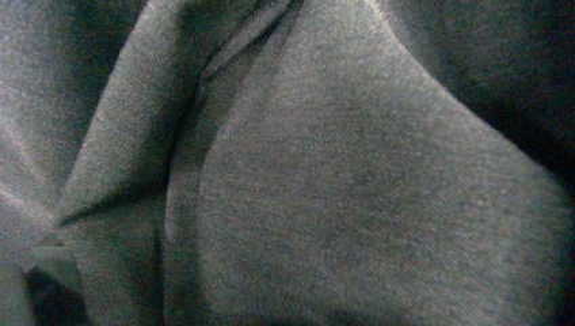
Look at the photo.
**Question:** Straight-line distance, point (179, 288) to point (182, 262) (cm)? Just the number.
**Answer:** 0.7

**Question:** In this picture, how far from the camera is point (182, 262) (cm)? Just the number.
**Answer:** 8.0

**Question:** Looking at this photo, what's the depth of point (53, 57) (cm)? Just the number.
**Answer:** 7.9

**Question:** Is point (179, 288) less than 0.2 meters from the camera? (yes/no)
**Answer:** Yes.

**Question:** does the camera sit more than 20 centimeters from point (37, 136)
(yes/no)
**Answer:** No.

